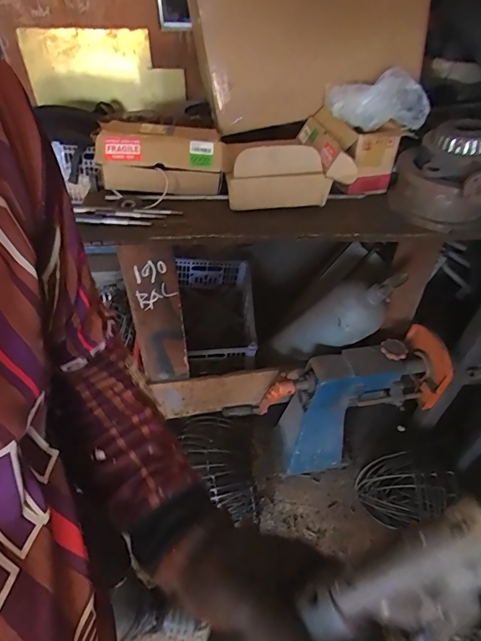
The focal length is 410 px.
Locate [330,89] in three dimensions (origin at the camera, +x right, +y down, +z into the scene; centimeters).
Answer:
(22.4, -57.6, 102.8)

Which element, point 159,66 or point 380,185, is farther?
point 159,66

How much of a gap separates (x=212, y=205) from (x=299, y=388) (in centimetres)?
53.8

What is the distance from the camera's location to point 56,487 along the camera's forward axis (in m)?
0.271

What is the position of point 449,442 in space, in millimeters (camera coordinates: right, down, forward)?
(704, 413, 1394)

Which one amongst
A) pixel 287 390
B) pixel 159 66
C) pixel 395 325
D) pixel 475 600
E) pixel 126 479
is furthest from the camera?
pixel 159 66

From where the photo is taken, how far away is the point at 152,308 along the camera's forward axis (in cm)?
101.7

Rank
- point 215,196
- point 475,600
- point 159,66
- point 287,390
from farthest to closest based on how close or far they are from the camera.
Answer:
point 159,66, point 287,390, point 215,196, point 475,600

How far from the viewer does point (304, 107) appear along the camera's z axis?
1067 millimetres

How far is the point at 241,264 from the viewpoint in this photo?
160.1cm

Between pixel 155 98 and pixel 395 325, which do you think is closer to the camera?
pixel 395 325

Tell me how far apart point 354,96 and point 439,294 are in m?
0.803

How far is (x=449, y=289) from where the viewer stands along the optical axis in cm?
142.9

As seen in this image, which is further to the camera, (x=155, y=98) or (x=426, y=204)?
(x=155, y=98)

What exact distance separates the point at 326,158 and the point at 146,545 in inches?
32.24

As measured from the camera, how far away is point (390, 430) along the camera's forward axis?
1514 mm

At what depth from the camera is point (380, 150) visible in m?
0.956

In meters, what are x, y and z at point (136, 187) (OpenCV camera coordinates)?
(-0.235, -0.301, 0.936)

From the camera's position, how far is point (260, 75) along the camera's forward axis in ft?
4.076

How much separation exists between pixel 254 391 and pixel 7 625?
110.5 centimetres

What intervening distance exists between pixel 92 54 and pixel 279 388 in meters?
1.407

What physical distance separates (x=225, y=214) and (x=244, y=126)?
47.4 cm

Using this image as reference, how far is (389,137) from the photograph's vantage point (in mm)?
941
